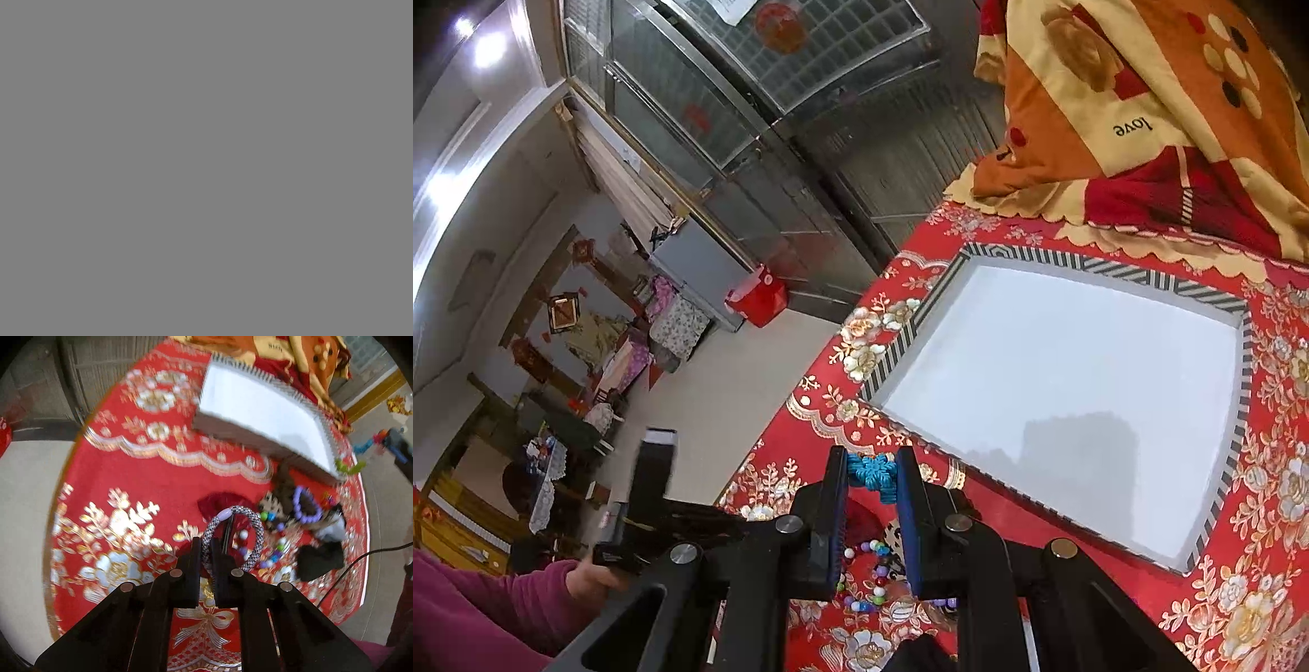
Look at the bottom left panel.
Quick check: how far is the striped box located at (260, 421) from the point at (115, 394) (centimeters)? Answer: 24.3
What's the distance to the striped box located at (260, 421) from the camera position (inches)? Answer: 9.5
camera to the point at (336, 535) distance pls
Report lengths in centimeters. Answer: 19.5
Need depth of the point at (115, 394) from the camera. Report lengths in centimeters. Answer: 16.3
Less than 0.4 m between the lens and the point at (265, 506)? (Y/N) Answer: Y
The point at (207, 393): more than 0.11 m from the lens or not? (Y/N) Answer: Y
